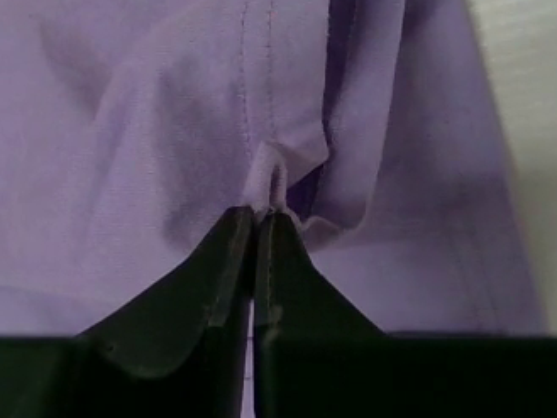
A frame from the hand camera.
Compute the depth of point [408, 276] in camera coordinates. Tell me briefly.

Maybe 21.0cm.

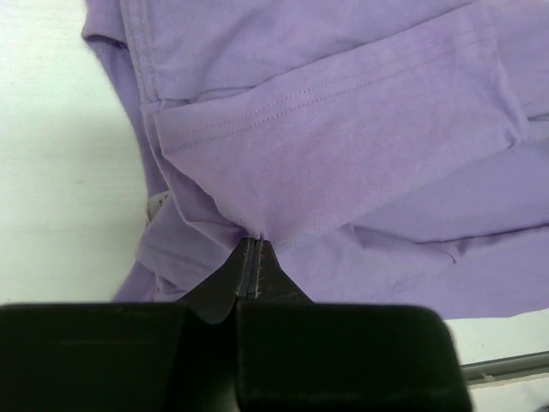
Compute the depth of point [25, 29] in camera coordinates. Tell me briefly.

Maybe 14.9cm.

